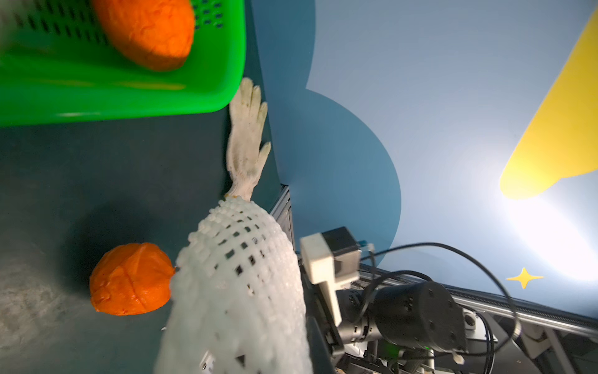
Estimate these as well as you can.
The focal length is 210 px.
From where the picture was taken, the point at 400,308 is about two hundred sixteen millimetres away.
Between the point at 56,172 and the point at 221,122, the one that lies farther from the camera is the point at 221,122.
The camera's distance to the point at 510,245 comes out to five hundred eleven millimetres.
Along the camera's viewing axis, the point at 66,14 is one hundred fifty-three millimetres out.
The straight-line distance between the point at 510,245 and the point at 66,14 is eight hundred thirteen millimetres.
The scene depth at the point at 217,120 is three hundred twenty millimetres.
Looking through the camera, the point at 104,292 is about one hundred seventy-five millimetres away.
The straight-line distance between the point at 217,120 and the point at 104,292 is two hundred thirty-nine millimetres.
